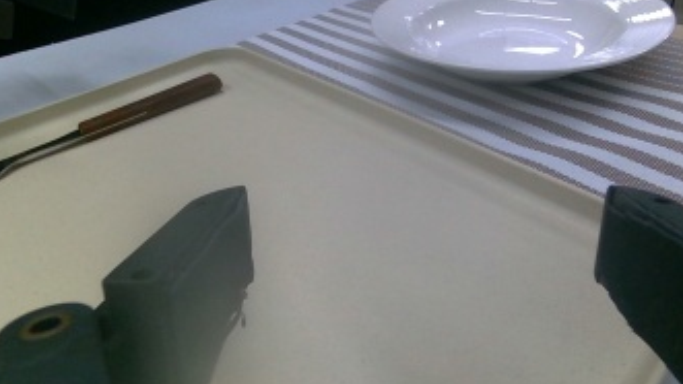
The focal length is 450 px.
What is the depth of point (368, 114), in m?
0.280
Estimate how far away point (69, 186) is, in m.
0.254
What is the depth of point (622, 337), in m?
0.151
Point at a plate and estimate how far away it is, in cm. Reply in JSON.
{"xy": [510, 27], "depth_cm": 38.3}
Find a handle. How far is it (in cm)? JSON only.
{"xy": [199, 87], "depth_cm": 32.6}
